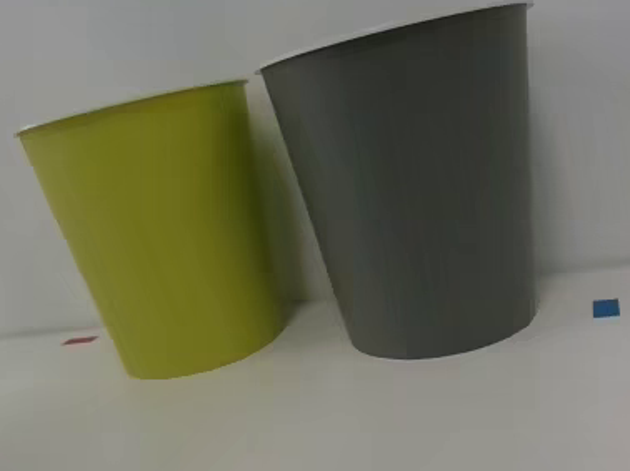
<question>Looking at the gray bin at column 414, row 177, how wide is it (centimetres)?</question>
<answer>16.2 cm.</answer>
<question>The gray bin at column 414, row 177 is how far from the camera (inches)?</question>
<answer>17.1 in.</answer>
